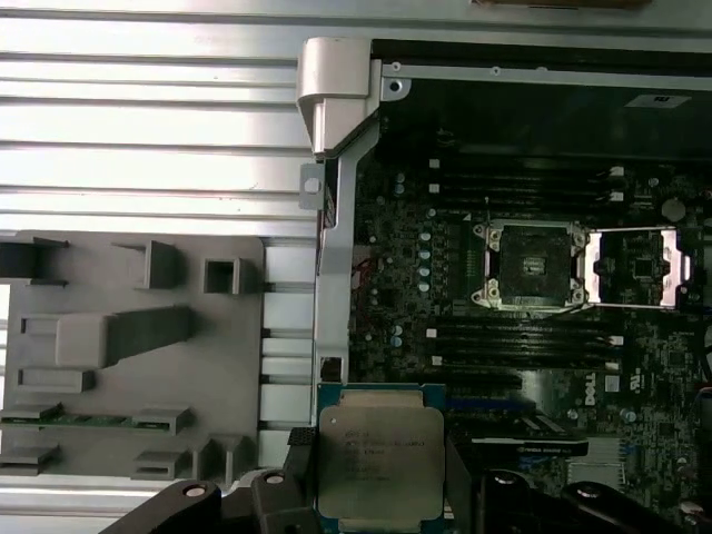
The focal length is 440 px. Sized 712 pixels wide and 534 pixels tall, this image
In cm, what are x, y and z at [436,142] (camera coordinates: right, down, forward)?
(6.3, -9.9, 33.8)

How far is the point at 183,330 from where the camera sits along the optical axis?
36.6 cm

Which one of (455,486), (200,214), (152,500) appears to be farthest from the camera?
(200,214)

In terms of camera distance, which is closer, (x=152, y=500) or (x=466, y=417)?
(x=152, y=500)

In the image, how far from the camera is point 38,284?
0.347m

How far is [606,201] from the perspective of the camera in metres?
0.357

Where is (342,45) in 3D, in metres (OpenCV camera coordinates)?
(-0.006, -0.112, 0.217)

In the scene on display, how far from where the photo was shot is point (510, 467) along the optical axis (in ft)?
1.167

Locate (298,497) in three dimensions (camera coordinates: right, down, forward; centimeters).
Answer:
(-1.3, 5.1, 10.0)

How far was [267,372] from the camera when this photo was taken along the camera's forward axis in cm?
38.1

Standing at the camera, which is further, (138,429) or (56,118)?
(56,118)

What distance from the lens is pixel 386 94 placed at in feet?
0.721

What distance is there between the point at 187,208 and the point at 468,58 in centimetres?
27.0

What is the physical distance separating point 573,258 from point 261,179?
10.67 inches

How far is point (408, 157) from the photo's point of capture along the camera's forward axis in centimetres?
36.0

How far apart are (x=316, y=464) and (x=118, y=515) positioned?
33.0 cm

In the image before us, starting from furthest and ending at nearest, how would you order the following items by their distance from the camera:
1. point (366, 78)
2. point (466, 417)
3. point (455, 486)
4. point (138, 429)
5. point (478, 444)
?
point (138, 429) > point (466, 417) > point (478, 444) > point (366, 78) > point (455, 486)

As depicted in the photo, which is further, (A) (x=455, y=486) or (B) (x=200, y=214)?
(B) (x=200, y=214)

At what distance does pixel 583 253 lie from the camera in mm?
357

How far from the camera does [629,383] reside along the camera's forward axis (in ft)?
1.183

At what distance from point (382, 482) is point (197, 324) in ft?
0.889

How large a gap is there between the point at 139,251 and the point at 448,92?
287mm

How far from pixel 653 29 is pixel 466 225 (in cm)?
25.6
